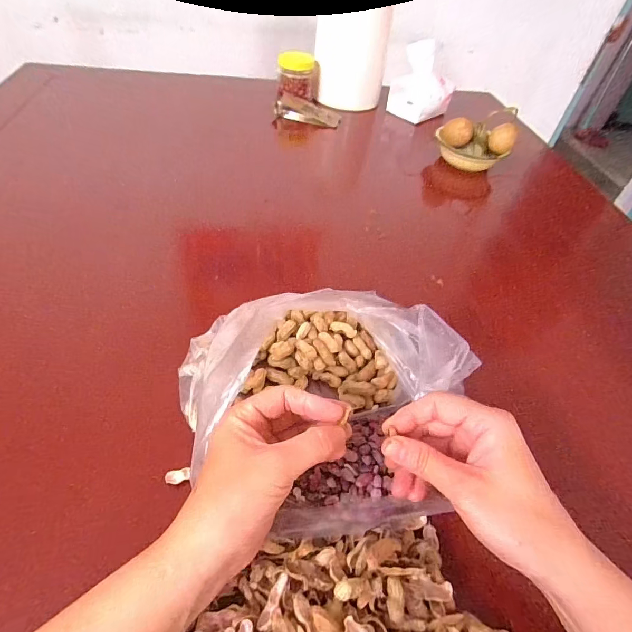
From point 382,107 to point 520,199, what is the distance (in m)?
0.383

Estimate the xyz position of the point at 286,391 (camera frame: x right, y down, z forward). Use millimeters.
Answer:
(-20, 52, 260)

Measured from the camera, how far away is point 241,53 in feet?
4.177

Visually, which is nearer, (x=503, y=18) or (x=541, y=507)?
(x=541, y=507)

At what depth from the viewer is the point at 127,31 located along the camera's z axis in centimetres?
119.3

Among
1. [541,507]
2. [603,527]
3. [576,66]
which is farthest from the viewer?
[576,66]

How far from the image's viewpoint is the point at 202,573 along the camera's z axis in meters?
0.190

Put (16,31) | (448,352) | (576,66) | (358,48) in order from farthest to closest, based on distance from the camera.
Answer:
1. (576,66)
2. (16,31)
3. (358,48)
4. (448,352)

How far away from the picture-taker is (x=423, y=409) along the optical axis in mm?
261

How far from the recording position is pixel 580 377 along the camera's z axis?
27.37 inches

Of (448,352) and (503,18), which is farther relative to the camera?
(503,18)

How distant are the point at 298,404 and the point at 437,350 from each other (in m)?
0.123

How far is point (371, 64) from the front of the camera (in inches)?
31.08

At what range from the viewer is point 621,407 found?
24.62 inches

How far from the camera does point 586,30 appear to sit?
1.239 m

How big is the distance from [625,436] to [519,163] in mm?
600

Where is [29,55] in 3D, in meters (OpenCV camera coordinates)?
(-0.934, -0.849, 1.218)

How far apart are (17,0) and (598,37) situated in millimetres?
1882

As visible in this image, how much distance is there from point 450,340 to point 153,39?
1442 mm

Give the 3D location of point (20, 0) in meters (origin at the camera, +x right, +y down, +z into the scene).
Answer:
(-0.906, -0.968, 1.146)

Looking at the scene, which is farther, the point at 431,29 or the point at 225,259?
the point at 431,29

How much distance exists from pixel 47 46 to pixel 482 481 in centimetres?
169.4

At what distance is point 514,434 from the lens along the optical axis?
23.0cm
